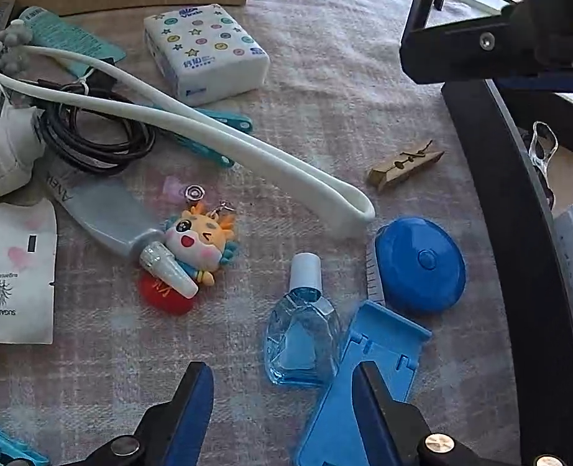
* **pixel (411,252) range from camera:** 17.2 cm.
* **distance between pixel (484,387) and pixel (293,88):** 20.4 cm.
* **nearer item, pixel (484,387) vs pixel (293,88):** Pixel (484,387).
